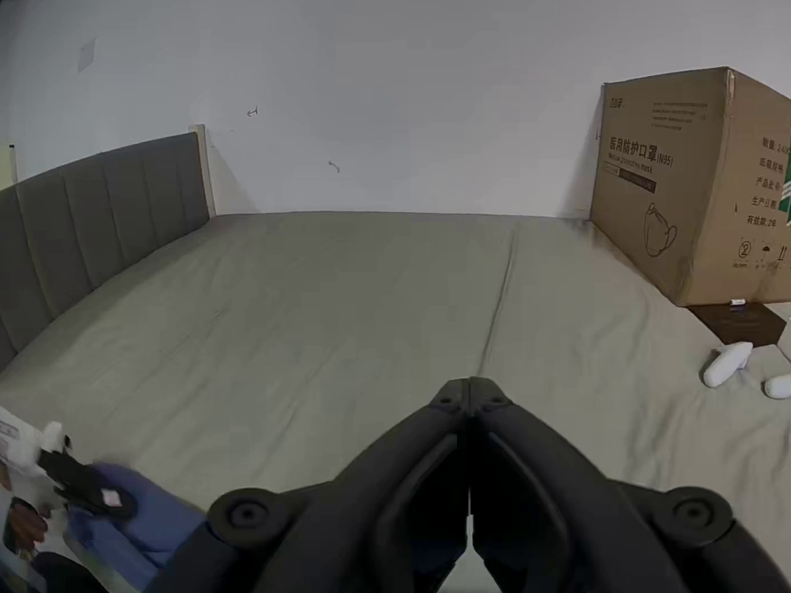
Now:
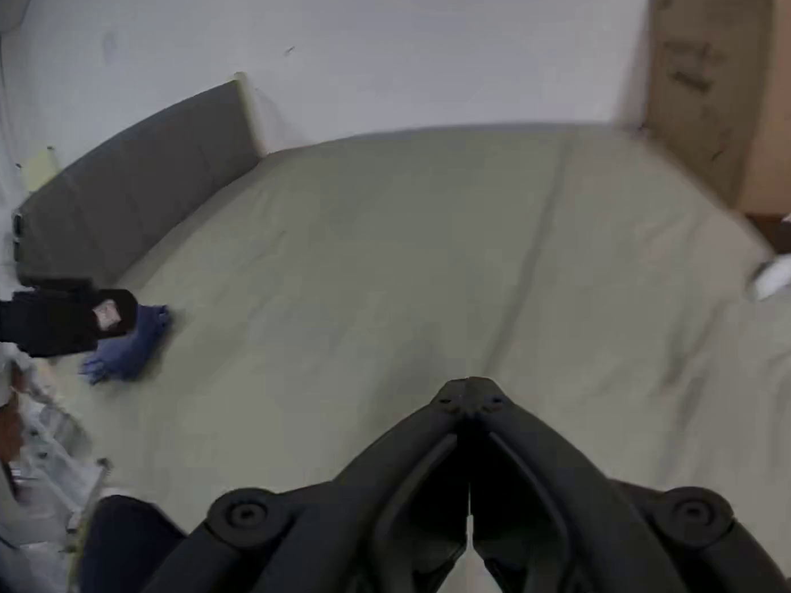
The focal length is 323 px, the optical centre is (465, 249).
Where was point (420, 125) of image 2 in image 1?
[370, 209]
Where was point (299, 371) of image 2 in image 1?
[240, 469]
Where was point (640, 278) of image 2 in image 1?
[592, 378]
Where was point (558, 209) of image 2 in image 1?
[508, 308]
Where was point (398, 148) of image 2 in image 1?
[347, 232]
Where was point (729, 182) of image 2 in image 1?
[673, 277]
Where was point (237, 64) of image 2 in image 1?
[198, 115]
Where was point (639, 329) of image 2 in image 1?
[595, 430]
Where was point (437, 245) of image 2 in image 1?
[385, 343]
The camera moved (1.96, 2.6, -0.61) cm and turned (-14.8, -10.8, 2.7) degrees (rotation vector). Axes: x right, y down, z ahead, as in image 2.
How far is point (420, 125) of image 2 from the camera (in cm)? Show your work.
Match in image 1: (370, 209)
Lens distortion: small
With the camera's turn undone = (370, 209) rotated by (14.8, 10.8, -2.7) degrees = (426, 126)
Disparity in x = 426 - 420 = 6 px, too small to triangulate
Estimated depth ≈ 110.5 cm
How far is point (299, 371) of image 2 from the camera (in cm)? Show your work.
Match in image 1: (240, 469)
Lens distortion: too large to triangulate
Estimated depth ≈ 33.1 cm
